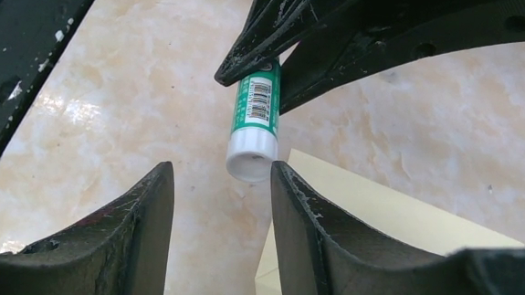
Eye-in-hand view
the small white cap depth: 14.3 cm
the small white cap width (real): 1.8 cm
